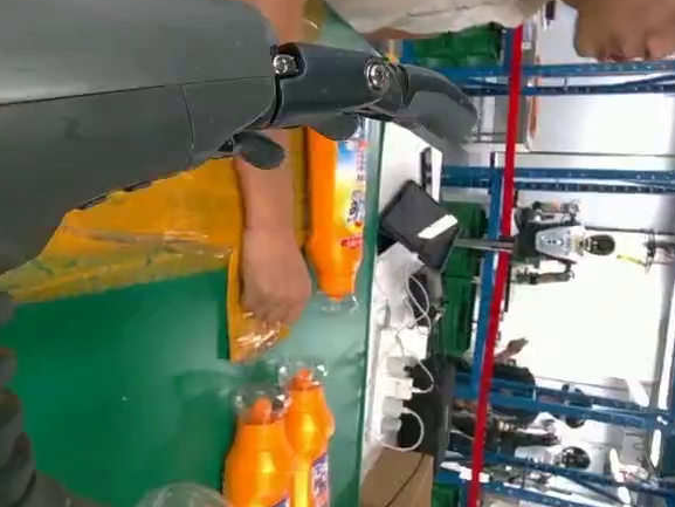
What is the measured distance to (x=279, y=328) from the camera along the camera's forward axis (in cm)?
61.9

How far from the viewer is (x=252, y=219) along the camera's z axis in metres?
0.526

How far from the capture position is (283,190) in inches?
21.23

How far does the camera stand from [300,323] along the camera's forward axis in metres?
0.694

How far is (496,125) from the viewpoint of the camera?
179.10 inches
